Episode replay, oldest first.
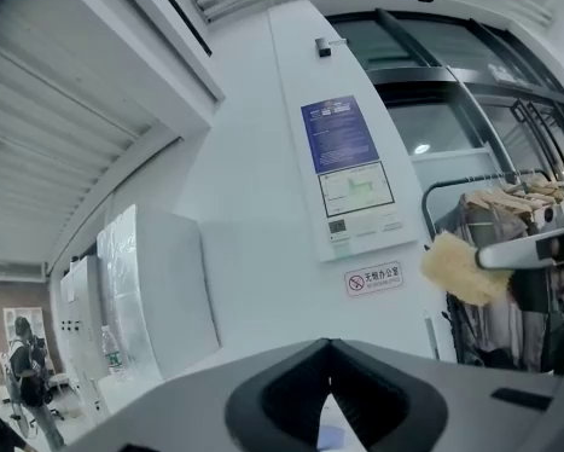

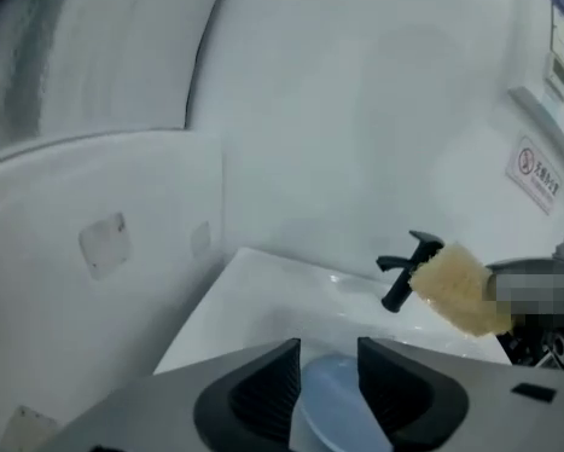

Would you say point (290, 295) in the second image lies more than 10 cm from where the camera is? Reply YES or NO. YES
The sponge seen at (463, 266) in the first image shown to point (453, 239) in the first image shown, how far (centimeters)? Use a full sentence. distance from the sponge seen at (463, 266) in the first image shown to point (453, 239) in the first image shown is roughly 3 cm
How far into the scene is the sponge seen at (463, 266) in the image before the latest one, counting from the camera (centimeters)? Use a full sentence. The camera is separated from the sponge seen at (463, 266) in the image before the latest one by 13 cm.
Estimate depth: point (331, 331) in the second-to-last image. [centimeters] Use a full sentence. The z-distance from the camera to point (331, 331) in the second-to-last image is 67 cm.
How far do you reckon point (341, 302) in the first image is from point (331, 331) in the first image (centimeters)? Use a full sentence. The segment joining point (341, 302) in the first image and point (331, 331) in the first image has a length of 14 cm.
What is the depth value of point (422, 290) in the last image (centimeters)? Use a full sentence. Looking through the camera, point (422, 290) in the last image is about 11 cm away.
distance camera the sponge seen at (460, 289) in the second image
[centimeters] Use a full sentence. From the lens, the sponge seen at (460, 289) in the second image is about 9 cm away.
